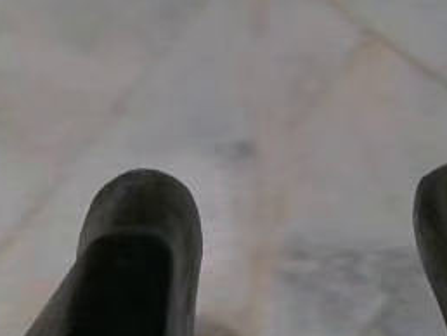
Checking: how far is the pale marble floor tiles near (7, 35) from my camera right now? Tell me briefly.
Answer: Roughly 67.9 cm from the viewpoint.
Point (217, 32): more than 30 cm from the lens or not?
Answer: yes
So how far away from us is point (347, 217) in this picture? Tell me briefly.
Answer: About 66.3 cm from the camera.
How far off is point (210, 79) from whoever took this picture? Tell me briefly.
Answer: That's 67.9 cm.
